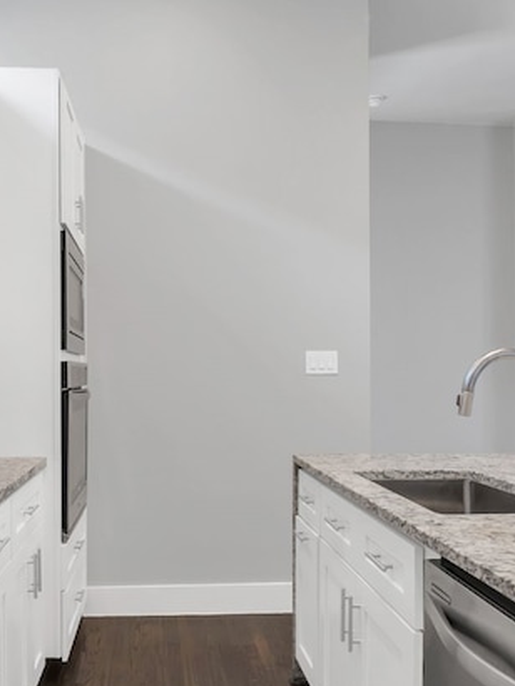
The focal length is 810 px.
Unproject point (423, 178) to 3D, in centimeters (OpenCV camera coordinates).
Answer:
(125, -124, 630)

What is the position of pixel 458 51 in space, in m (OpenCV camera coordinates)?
(1.15, -1.68, 4.85)

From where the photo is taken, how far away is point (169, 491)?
3687 millimetres

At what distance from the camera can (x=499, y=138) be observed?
6.38 metres

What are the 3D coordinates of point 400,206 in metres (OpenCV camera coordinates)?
(1.06, -1.02, 6.24)

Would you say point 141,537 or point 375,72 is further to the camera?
point 375,72

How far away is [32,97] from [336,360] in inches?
71.1

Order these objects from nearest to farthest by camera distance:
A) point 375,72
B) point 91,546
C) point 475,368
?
point 475,368
point 91,546
point 375,72

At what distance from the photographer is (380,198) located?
622 centimetres

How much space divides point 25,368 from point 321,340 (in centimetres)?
152

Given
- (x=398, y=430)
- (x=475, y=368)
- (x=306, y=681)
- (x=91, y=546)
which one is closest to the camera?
(x=475, y=368)

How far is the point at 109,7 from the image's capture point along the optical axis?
147 inches

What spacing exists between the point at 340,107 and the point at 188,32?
0.79 m

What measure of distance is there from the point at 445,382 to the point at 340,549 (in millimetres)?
4179

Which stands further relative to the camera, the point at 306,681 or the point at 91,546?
the point at 91,546

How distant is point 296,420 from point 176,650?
118cm

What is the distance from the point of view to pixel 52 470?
2810 mm

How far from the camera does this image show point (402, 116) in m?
6.14

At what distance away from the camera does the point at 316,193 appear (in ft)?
12.6

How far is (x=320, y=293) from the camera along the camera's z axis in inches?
151

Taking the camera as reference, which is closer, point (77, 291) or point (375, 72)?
point (77, 291)

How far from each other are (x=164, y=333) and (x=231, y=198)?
705 millimetres

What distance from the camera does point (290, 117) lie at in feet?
12.6
